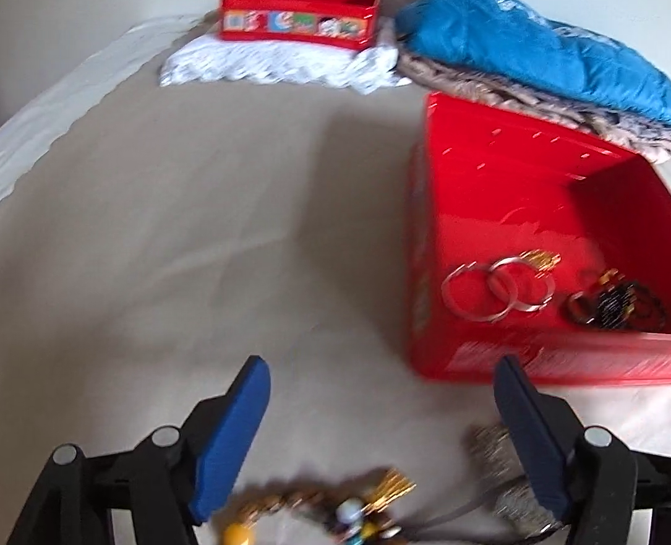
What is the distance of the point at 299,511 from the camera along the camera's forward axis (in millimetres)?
159

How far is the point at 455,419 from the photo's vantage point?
0.632 ft

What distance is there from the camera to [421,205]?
236 millimetres

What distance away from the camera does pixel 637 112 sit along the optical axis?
1.249 ft

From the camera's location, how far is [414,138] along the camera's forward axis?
14.22 inches

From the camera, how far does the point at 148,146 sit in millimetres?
333

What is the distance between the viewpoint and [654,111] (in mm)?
367

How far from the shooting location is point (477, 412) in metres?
0.195

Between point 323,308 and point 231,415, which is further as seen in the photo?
point 323,308

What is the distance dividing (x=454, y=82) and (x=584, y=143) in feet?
0.660

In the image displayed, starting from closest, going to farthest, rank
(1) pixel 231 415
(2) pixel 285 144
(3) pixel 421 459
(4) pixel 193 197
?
(1) pixel 231 415
(3) pixel 421 459
(4) pixel 193 197
(2) pixel 285 144

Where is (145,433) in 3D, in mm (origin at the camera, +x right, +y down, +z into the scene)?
(-106, 87, 176)

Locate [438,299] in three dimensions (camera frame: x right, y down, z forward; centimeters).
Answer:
(4.7, 1.2, 16.9)

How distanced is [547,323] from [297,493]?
19.5 cm

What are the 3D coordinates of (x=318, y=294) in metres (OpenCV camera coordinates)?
(-0.011, 0.014, 0.240)

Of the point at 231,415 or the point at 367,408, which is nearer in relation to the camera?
the point at 231,415

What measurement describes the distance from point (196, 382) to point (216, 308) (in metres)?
0.049

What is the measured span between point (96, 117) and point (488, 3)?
0.554 meters

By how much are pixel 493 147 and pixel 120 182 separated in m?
0.349

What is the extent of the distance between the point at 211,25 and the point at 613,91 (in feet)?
2.348

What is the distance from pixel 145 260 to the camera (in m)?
0.248

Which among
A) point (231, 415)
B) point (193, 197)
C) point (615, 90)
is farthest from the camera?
point (615, 90)

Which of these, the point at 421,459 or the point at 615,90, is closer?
the point at 421,459
